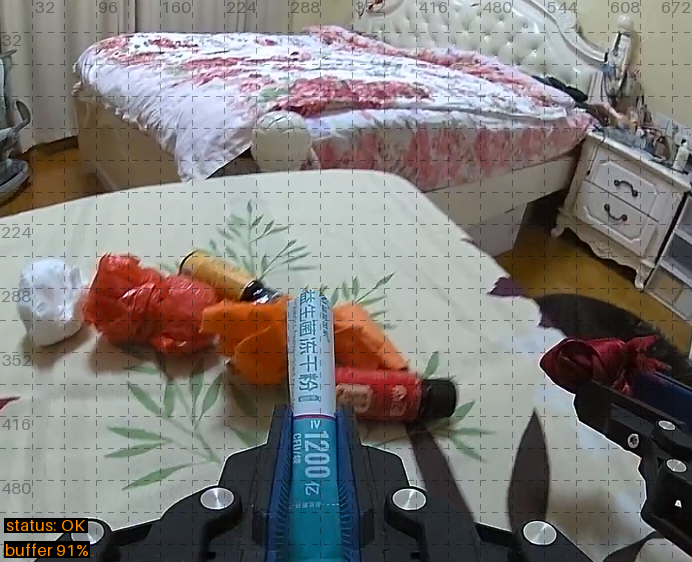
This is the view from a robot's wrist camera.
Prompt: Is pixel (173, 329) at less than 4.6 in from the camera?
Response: No.

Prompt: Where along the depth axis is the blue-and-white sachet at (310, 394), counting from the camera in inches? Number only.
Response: 4.5

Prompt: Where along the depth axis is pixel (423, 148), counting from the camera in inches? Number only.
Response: 35.0

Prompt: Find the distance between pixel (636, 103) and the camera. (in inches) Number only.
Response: 64.3

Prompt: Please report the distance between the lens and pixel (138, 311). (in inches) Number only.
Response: 7.6

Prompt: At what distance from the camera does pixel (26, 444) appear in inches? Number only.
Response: 5.7

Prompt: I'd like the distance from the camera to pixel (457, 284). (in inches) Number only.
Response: 11.8

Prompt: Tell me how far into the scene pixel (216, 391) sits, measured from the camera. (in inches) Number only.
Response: 7.6

